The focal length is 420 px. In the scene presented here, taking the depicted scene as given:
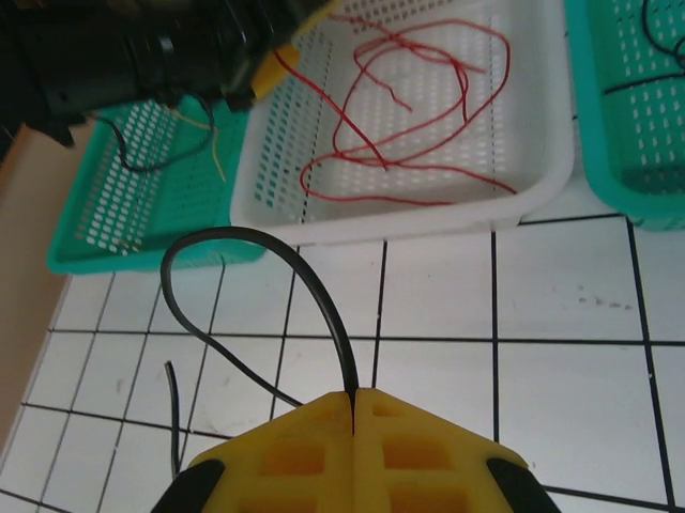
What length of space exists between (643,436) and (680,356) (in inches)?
2.30

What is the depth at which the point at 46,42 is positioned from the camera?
0.676 feet

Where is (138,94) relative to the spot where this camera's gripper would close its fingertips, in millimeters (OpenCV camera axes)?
(-123, -133, 155)

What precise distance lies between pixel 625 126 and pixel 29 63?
41.0cm

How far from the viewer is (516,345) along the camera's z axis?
324mm

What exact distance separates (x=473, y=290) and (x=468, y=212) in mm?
108

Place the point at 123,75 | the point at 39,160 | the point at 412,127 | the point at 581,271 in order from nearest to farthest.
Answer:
the point at 123,75 → the point at 581,271 → the point at 412,127 → the point at 39,160

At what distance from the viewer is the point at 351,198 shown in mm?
419

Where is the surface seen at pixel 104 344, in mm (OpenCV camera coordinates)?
(-303, 107, 535)

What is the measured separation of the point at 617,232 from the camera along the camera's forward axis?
1.055 ft

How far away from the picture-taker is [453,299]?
1.178 ft

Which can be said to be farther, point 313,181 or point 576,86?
point 313,181

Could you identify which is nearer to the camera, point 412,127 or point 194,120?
point 412,127

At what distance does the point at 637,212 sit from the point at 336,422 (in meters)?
0.23

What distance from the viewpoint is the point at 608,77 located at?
367 mm

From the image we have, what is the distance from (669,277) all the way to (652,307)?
2.5cm

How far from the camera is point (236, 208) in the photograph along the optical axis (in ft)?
1.19

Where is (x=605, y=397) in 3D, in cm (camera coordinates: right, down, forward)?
(18.0, 9.3, 28.7)

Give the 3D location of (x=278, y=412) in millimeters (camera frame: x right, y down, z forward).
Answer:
(-59, 140, 391)

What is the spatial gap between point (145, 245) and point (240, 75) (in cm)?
35.3

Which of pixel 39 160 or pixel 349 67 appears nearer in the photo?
pixel 349 67

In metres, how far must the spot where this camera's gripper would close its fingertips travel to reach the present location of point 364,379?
0.28

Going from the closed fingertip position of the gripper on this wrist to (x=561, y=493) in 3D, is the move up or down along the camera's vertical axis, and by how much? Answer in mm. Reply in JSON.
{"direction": "down", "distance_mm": 120}

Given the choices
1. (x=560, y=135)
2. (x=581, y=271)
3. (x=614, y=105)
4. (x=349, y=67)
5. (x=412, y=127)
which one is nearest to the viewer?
(x=560, y=135)

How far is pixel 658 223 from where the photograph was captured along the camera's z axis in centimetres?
28.9

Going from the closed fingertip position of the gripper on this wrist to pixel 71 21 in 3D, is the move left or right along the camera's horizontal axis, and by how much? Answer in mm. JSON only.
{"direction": "left", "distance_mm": 140}

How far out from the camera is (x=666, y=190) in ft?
1.04
